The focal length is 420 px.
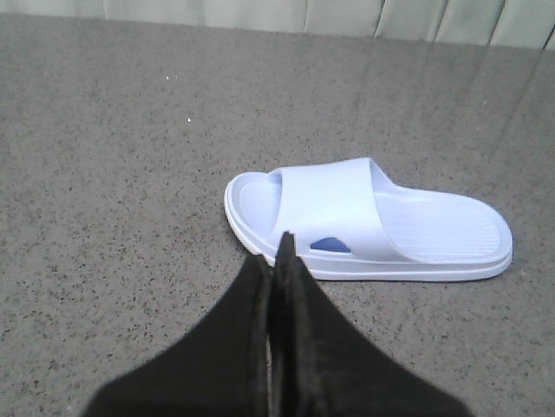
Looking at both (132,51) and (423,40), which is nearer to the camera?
(132,51)

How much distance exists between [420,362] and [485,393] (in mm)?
42

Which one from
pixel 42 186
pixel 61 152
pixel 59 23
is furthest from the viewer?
pixel 59 23

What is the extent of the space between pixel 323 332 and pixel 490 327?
0.928 ft

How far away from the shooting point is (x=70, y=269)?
1.063ft

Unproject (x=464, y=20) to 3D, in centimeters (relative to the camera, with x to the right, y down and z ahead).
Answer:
(30.2, -27.3, 69.6)

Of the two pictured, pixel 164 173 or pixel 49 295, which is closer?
pixel 49 295

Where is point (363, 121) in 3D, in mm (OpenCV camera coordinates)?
(103, -81, 510)

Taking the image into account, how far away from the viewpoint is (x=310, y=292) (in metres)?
0.100

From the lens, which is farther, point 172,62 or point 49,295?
point 172,62

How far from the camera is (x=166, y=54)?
61.1cm

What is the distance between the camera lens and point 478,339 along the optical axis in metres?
0.304

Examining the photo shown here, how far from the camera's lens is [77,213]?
0.368m

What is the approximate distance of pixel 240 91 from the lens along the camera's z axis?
0.544m

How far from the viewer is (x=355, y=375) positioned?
0.065m

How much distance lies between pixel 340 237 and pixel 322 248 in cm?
1.7

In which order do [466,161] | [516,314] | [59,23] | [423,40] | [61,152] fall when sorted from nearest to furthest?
[516,314] → [61,152] → [466,161] → [59,23] → [423,40]

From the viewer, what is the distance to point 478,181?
438mm

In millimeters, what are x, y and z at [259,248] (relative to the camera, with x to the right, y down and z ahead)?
(-14, 46, 329)

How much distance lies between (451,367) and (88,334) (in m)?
0.243

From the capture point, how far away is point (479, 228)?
1.151 feet

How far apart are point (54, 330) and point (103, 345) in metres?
0.037

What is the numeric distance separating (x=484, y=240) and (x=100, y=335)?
0.970 feet
